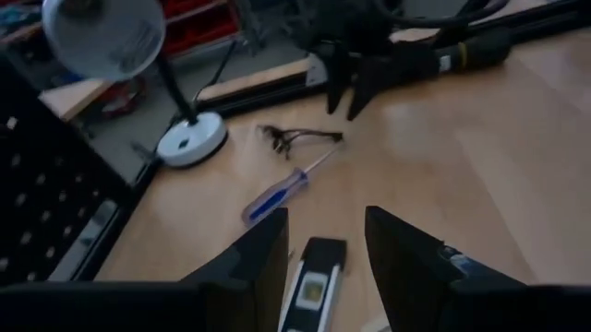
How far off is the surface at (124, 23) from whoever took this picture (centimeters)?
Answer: 39.8
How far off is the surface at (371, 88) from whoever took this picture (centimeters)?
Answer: 36.6
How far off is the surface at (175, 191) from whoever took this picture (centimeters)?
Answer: 46.9
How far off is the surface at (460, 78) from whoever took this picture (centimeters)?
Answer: 44.9
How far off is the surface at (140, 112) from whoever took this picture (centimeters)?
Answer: 296.1
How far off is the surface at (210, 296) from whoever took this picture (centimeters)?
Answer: 3.7
